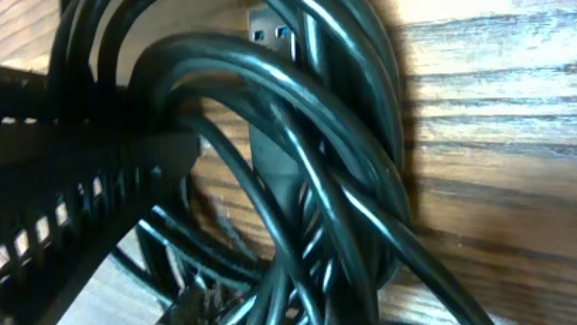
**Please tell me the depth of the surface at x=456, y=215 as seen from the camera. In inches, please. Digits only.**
3.6

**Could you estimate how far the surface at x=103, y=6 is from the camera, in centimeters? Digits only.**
10.1

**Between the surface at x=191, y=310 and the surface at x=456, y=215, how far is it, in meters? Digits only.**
0.053

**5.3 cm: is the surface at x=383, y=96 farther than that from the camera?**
Yes

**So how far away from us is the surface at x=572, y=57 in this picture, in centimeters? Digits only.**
7.1

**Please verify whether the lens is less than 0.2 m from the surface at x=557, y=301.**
Yes

